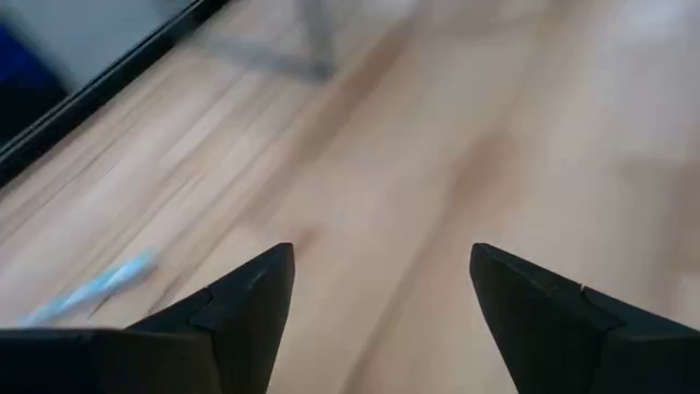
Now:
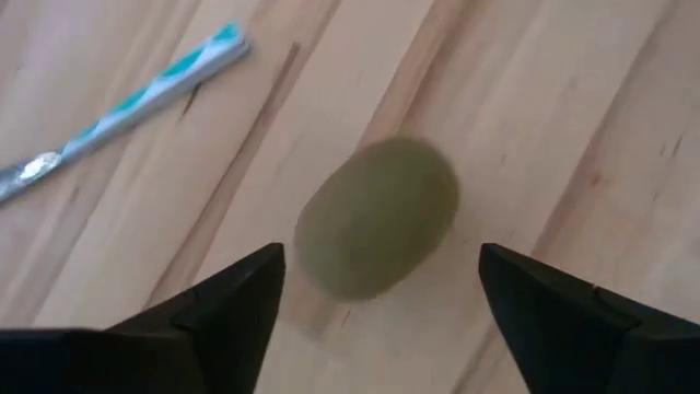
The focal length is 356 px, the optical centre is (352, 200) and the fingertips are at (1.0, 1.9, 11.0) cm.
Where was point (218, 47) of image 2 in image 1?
[131, 268]
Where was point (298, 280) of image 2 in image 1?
out of view
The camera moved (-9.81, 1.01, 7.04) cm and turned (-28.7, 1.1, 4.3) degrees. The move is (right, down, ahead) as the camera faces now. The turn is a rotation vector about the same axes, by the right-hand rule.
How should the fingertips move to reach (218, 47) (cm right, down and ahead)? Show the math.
In image 1: (131, 268)
Lens distortion: small
Without the rotation = (131, 268) rotated by (28.7, -1.1, -4.3) degrees = (116, 103)
Parallax in x = 116 - 218 = -102 px
Pixels from centre = 116 - 352 = -236 px
Depth = (focal length × move right - pixels from centre × move ahead) / parallax = (356 × (-9.81) - (-236) × 7.04) / (-102) = (-3492.36 - (-1661.44)) / (-102) = -1830.92 / (-102) = 18.0 cm
Right of the camera = (x - centre x) × depth / focal length = (218 - 352) × 18.0 / 356 = -6.8 cm
Down from the camera = (y - centre y) × depth / focal length = (47 - 200) × 18.0 / 356 = -7.7 cm
Offset = (right, down, depth) - fingertips = (-6.8, -7.7, 18.0) - (1.0, 1.9, 11.0) = (-7.8, -9.6, 7.0) cm
Between the fingers? no
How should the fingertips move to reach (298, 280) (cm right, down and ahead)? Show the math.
In image 1: out of view, so can't triangulate
Estimated depth ≈ 17.1 cm
Right of the camera = (x - centre x) × depth / focal length = (298 - 352) × 17.1 / 356 = -2.6 cm
Down from the camera = (y - centre y) × depth / focal length = (280 - 200) × 17.1 / 356 = 3.8 cm
Offset = (right, down, depth) - fingertips = (-2.6, 3.8, 17.1) - (1.0, 1.9, 11.0) = (-3.6, 1.9, 6.1) cm
Between the fingers? no
